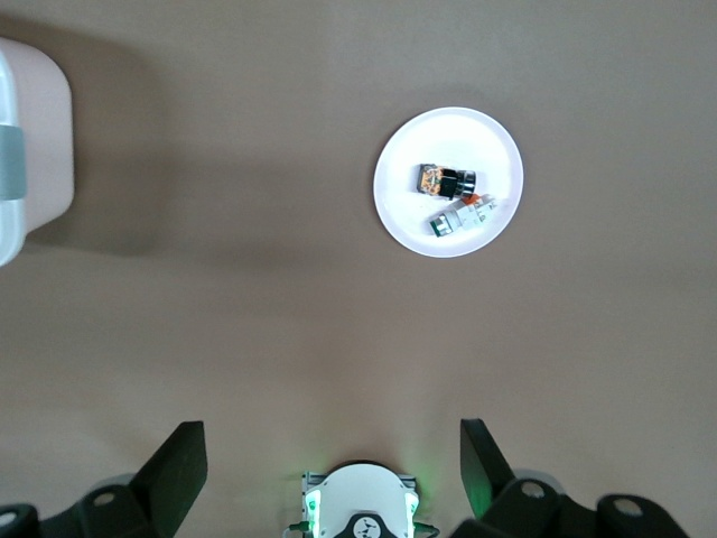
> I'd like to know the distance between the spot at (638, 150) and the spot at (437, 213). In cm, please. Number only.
26.1
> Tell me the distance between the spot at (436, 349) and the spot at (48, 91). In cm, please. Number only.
55.6
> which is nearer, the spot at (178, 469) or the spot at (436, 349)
spot at (178, 469)
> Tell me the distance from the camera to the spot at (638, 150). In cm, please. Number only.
53.7
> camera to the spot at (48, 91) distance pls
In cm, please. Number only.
44.0
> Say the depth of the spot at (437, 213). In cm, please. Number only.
55.7
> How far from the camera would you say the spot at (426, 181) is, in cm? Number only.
51.8
